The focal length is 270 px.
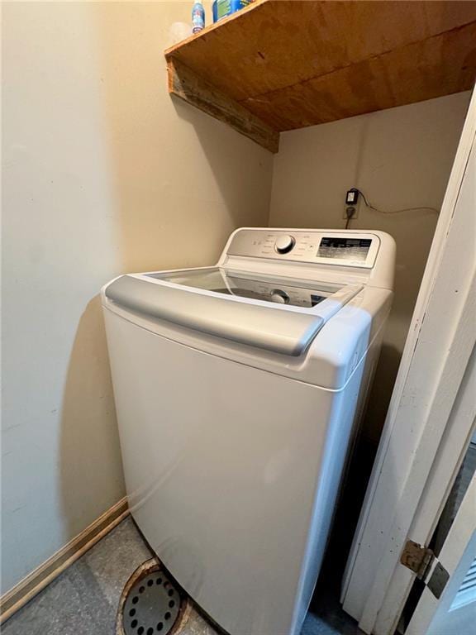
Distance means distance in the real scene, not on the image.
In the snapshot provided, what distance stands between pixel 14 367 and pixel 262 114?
1479 millimetres

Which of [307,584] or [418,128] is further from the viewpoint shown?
[418,128]

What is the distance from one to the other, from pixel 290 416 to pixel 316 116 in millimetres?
1433

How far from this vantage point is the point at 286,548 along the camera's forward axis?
1.86ft

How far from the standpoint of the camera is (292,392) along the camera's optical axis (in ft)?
1.50

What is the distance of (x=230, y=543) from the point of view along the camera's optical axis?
0.66m

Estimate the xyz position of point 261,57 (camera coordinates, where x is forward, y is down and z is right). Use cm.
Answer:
(89, -87, 8)

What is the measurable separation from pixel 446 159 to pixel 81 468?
1.87 meters

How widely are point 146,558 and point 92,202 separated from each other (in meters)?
1.30

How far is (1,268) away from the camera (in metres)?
0.67

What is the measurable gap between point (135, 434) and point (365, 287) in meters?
0.89

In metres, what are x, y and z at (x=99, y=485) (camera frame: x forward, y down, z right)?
(1.05, 0.66, -0.54)

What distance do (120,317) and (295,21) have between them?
95 cm

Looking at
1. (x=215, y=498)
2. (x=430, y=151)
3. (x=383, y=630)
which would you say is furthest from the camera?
(x=430, y=151)

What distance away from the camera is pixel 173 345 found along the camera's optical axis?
599 mm

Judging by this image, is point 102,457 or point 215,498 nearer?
point 215,498

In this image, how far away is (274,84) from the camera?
1.03m

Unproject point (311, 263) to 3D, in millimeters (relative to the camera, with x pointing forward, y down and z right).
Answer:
(1044, -212, 287)

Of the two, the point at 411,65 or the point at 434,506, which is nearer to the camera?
the point at 434,506

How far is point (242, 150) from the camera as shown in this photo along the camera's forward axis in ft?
4.36

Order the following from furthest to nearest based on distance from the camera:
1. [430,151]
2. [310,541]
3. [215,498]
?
[430,151] → [215,498] → [310,541]

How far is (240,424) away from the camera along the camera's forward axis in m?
0.53

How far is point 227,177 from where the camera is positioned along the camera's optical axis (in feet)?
4.22
